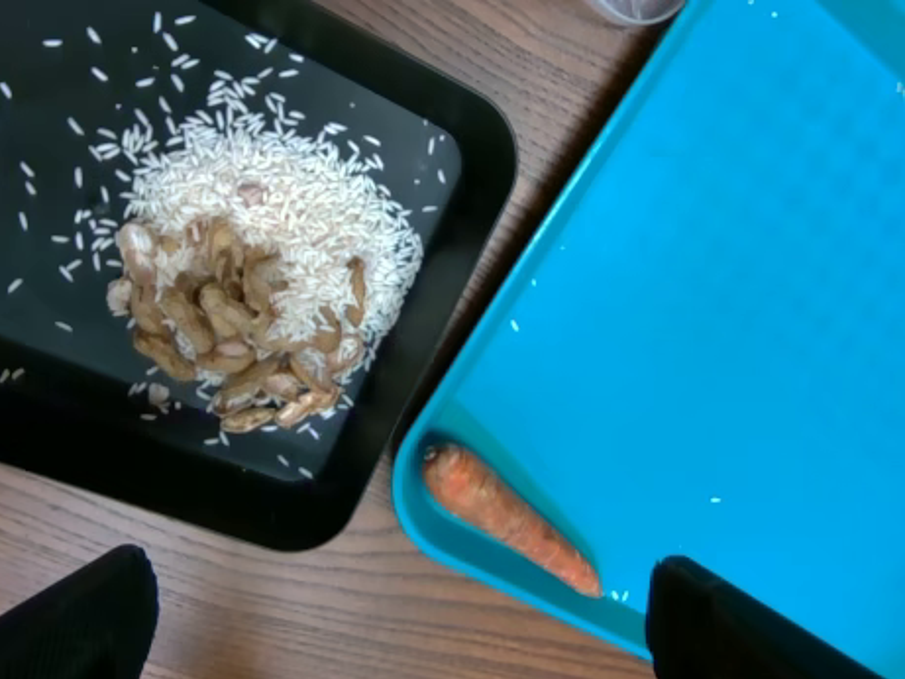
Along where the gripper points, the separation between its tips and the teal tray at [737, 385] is 20 centimetres.
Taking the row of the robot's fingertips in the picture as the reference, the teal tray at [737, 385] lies above it.
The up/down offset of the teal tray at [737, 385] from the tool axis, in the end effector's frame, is 7 centimetres down.
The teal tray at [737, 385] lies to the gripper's right.
